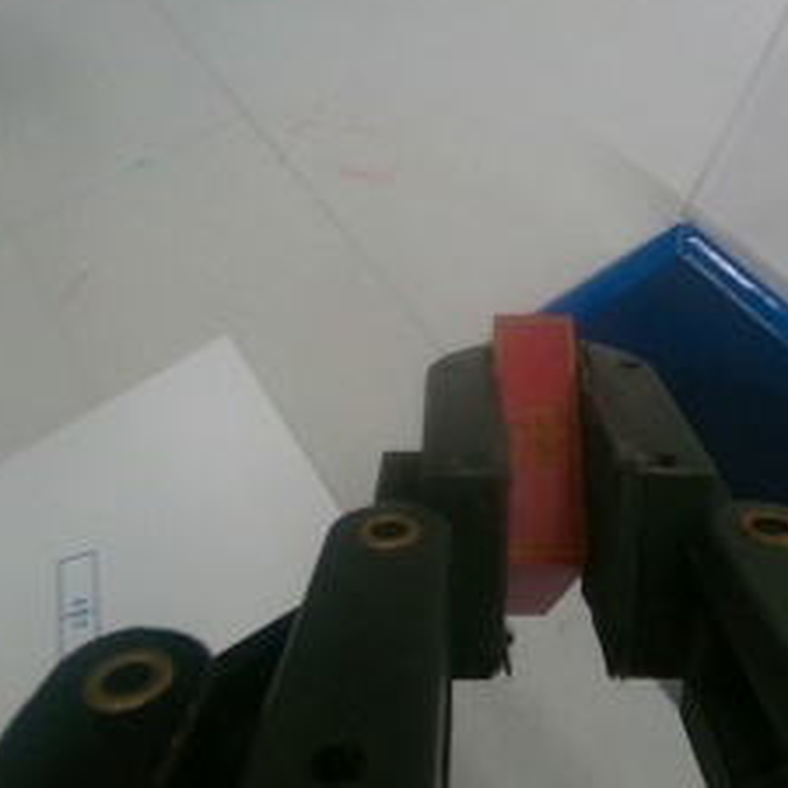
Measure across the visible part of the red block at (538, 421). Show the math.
Real span ≈ 4.2 cm
Endpoints: (534, 315), (546, 609)
Span in pixels = √((546 - 534)² + (609 - 315)²) = 294 px
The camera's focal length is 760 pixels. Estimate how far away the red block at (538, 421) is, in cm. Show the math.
Distance = focal length · real span / span in pixels = 760 · 4.2 / 294 = 10.9 cm
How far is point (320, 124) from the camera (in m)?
0.279
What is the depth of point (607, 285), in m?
0.208
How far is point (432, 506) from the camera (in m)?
0.078
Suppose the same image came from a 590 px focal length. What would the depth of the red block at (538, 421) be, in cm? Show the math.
Distance = focal length · real span / span in pixels = 590 · 4.2 / 294 = 8.4 cm
